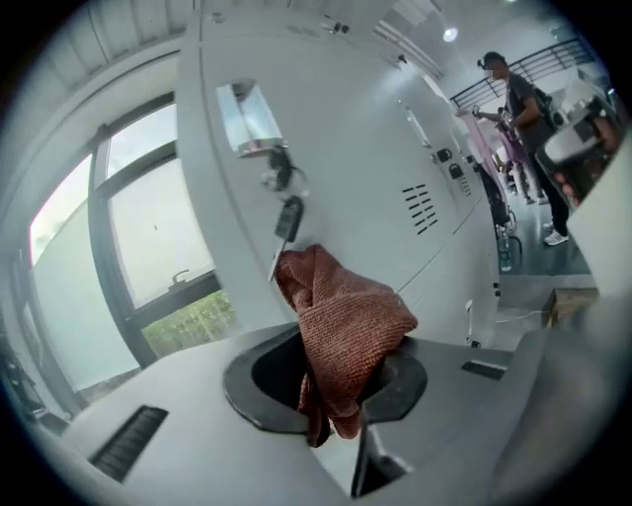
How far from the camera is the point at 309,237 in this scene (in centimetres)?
11.9

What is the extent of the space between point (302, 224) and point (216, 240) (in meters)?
0.065

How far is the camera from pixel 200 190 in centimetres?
8.8

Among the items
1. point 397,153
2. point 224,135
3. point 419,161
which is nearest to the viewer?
point 224,135

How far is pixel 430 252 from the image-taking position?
7.24 inches

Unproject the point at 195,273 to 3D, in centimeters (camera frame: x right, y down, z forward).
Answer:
(-64.6, 11.4, 65.2)

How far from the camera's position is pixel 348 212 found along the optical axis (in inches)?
5.24

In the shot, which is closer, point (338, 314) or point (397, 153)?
point (338, 314)

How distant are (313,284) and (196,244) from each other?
0.851m

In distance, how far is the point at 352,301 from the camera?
0.074 metres

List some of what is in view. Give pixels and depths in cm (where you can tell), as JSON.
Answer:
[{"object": "hanging key", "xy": [287, 217]}, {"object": "window", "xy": [148, 246]}, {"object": "reddish-brown knitted cloth", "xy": [342, 325], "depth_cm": 6.9}]

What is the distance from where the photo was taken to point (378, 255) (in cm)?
14.5

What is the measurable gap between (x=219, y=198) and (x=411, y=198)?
0.691 ft

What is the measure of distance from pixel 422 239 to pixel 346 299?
0.167 meters

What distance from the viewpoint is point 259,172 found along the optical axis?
10.4 centimetres

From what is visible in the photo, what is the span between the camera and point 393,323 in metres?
0.061

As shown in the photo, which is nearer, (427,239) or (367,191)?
(367,191)

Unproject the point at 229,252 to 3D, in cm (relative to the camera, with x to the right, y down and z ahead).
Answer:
(-6.2, 0.1, 9.6)
